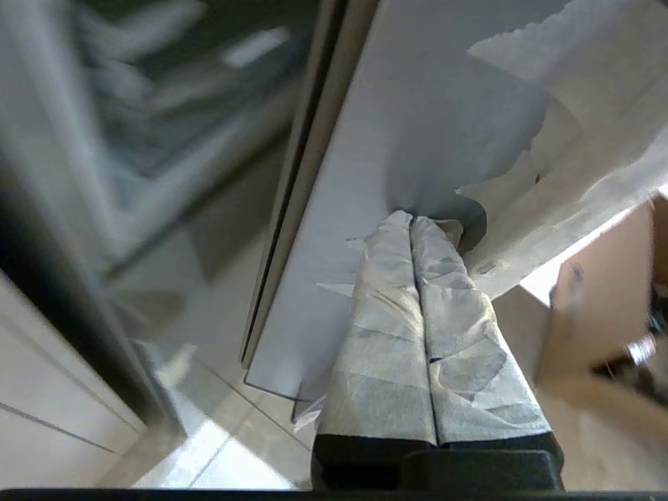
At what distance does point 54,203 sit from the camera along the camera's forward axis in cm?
31.2

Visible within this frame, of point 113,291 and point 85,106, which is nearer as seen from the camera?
point 85,106

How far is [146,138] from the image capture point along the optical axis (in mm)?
295

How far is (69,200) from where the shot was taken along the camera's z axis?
315 mm

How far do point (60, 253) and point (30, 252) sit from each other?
19 mm

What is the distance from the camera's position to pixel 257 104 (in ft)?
1.03

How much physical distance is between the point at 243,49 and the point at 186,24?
0.04m

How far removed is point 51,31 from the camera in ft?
0.71

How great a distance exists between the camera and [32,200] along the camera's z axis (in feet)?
0.99

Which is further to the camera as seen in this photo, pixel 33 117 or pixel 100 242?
pixel 100 242

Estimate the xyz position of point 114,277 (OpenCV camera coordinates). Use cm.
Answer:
(-19.4, 2.4, 41.7)

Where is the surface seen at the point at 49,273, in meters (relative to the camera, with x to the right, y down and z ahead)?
(-0.224, 0.019, 0.375)

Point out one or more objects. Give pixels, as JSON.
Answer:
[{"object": "brown cardboard box", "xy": [662, 307]}]

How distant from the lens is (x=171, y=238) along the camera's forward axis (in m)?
0.41

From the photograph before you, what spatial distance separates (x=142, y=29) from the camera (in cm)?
23.2

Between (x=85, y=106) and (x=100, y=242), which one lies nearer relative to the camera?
(x=85, y=106)

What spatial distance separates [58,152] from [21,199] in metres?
0.05

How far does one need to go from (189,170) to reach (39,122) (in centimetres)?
10.0
